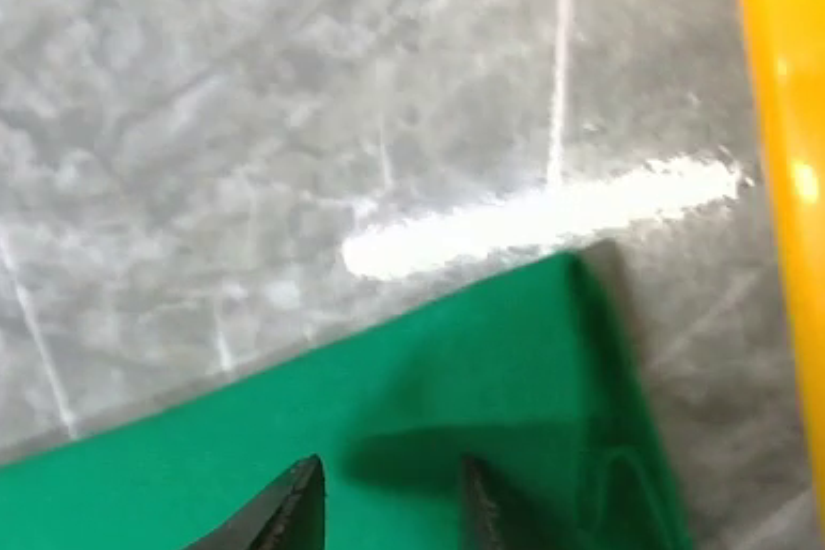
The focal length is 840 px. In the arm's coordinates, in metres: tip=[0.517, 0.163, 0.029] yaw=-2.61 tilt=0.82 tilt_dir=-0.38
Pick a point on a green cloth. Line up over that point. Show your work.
Green cloth: at (509, 373)
Going straight down, the gripper lands at: (415, 469)
Offset right in the image ~ 0.019 m
Offset up in the image ~ 0.021 m
Image right, in the arm's axes = (cos(yaw), sin(yaw)) = (cos(-2.61), sin(-2.61)) = (-0.862, -0.507)
Image up, in the arm's axes = (-sin(yaw), cos(yaw)) = (0.507, -0.862)
Move = offset right * image right + offset up * image up = 0.019 * (-0.862, -0.507) + 0.021 * (0.507, -0.862) = (-0.006, -0.028) m
Target = tip + move = (0.517, 0.163) + (-0.006, -0.028) = (0.511, 0.135) m
Distance to move = sqrt((-0.006)**2 + (-0.028)**2) = 0.029 m
Lined up before the move (within 0.02 m)? 0.029 >= 0.02, so no
